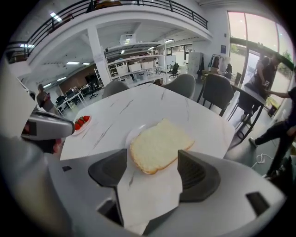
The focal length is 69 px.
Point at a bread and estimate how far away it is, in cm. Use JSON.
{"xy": [159, 145], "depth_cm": 15.4}
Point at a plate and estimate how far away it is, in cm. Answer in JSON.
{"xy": [134, 133], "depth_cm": 20.5}
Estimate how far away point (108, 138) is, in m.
0.211
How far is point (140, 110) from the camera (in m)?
0.306
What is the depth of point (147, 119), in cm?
25.4
